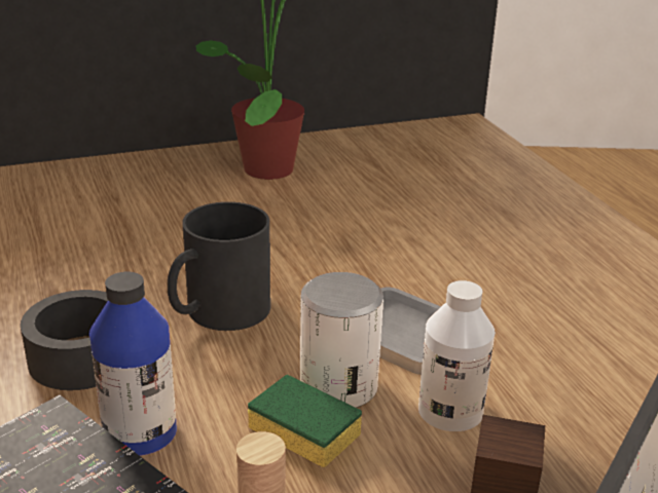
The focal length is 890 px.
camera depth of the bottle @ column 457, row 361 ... 0.76m.
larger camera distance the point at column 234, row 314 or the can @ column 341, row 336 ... The point at column 234, row 314.
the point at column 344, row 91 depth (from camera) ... 1.41m.
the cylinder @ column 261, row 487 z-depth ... 0.66m.
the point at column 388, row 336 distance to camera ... 0.93m.
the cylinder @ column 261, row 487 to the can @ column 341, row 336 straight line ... 0.17m.
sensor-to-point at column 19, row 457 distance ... 0.72m.
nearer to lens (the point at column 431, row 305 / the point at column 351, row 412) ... The point at column 351, row 412.
